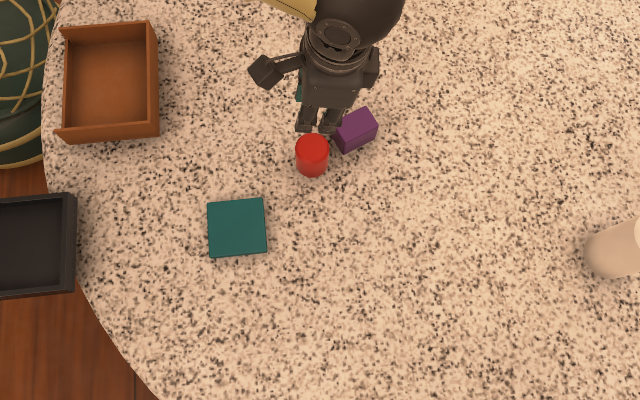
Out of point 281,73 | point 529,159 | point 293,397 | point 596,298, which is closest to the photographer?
point 281,73

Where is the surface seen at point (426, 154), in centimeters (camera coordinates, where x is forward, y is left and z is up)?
(78.7, -16.7, 7.1)

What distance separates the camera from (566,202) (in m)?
0.768

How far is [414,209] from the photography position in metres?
0.759

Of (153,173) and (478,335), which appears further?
(153,173)

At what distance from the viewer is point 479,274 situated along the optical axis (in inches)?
28.81

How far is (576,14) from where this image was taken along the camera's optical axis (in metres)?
0.872

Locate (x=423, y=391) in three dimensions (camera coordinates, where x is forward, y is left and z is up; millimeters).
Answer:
(682, -141, -260)

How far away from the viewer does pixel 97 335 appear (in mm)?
1430

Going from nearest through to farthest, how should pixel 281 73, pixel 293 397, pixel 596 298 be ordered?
pixel 281 73
pixel 293 397
pixel 596 298

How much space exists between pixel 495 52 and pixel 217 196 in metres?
0.519

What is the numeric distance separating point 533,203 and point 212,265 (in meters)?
0.491

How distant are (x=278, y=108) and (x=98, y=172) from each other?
293 mm

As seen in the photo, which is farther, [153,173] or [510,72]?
[510,72]

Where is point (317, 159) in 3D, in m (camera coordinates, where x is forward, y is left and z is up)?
(0.715, 0.004, 0.058)

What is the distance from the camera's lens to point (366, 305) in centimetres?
71.5

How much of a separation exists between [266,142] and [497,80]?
394mm

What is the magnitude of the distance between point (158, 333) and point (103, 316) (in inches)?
3.24

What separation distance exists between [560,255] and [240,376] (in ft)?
1.619

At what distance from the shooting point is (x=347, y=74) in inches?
18.99

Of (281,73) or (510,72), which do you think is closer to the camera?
(281,73)

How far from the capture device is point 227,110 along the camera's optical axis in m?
0.802

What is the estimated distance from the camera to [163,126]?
791 millimetres
